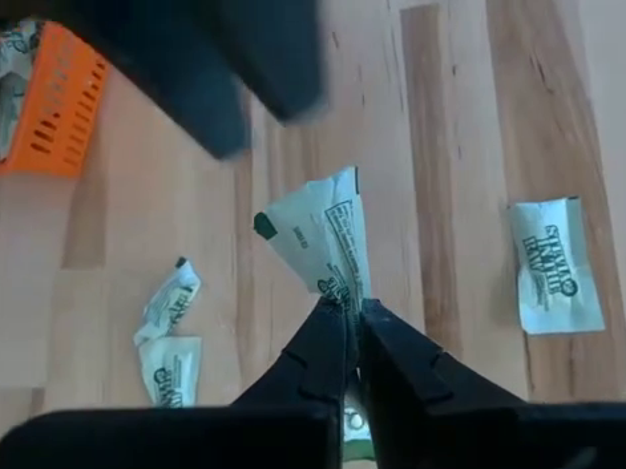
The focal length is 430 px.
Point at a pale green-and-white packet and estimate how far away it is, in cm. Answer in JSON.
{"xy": [556, 287], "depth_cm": 19.6}
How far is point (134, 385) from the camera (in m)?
0.239
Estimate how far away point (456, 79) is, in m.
0.225
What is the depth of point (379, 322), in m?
0.090
